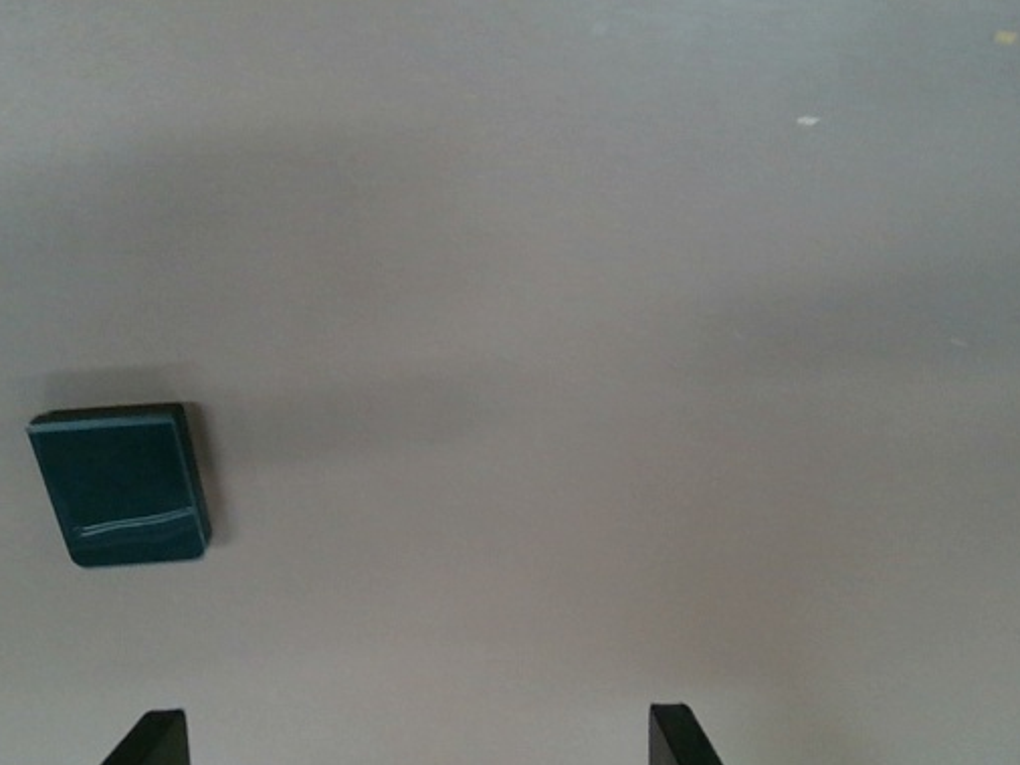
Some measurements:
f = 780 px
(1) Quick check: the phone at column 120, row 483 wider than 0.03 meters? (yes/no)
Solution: yes
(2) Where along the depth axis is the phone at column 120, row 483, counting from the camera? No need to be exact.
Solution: 38 centimeters
